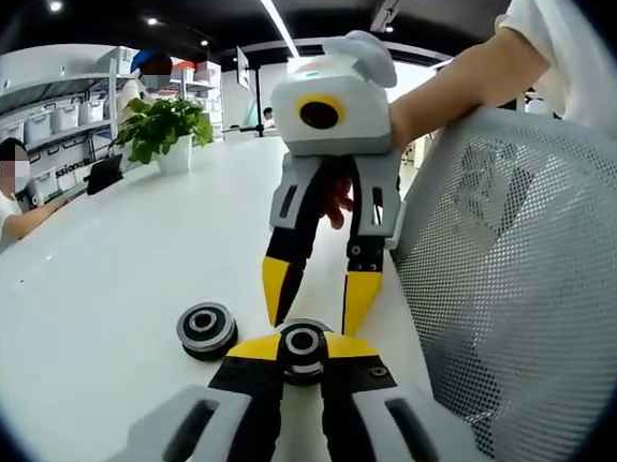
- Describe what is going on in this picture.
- Two grippers with yellow and black fingers meet over a small round metal and black part on a white table, and a person's arm reaches to the far one. A similar round part lies to the left, and a grey mesh basket stands on the right. Behind them are a leafy green plant, people and shelves of bins.
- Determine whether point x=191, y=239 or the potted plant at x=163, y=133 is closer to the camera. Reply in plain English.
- Point x=191, y=239 is nearer.
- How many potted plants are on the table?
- There is one potted plant.
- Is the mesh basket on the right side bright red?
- No, it's grey.
